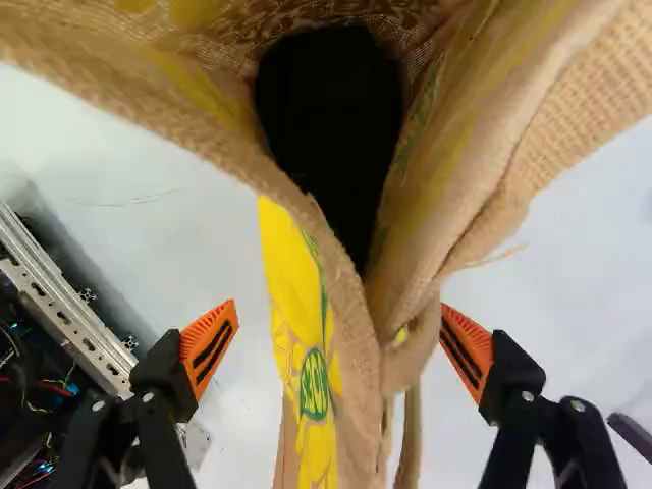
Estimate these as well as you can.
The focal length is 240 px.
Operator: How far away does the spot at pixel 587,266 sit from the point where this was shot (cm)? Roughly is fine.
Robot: It's roughly 39 cm from the lens.
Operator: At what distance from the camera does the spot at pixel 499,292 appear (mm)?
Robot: It's roughly 411 mm from the lens.
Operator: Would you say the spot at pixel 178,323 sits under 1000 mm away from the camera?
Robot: Yes.
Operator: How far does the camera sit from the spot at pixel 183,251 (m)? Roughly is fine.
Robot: It's 0.39 m away.
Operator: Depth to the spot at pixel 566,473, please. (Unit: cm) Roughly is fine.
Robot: Estimated at 9 cm.
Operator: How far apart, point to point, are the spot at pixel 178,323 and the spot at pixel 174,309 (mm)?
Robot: That's roughly 30 mm.
